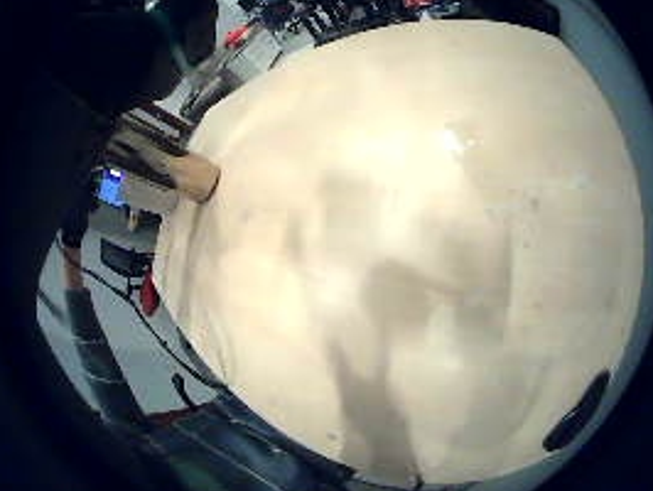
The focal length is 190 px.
Operator: Distance from the point at (x=497, y=256) to the point at (x=487, y=224)? I need it in centimeters.
Robot: 2.3 centimetres
Operator: how far between the point at (x=455, y=259) and the point at (x=470, y=335)
I need it in centimeters.
Robot: 5.4 centimetres
Operator: Let me know the depth of the point at (x=497, y=256). I need it in centimeters.
Robot: 10.0 centimetres
Operator: Guess how far the point at (x=499, y=261) is from the lens. I need it in centimeters.
Robot: 9.9 centimetres
Operator: If you measured straight from the point at (x=494, y=256) to the point at (x=438, y=347) with a ruler, what would you get? I need it in centimeters.
Robot: 7.1 centimetres
Operator: Is the gap between the camera and the point at (x=487, y=224) smaller than 20 centimetres?
Robot: Yes
